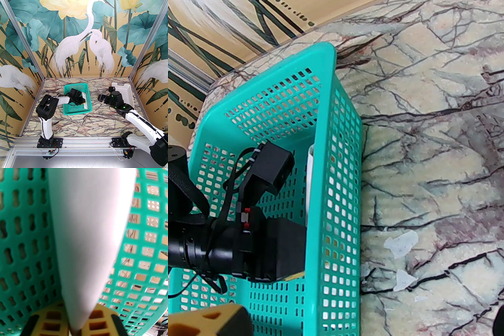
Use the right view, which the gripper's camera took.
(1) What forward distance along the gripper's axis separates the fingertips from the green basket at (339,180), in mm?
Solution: around 190 millimeters
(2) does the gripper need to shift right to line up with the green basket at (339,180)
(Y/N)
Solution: N
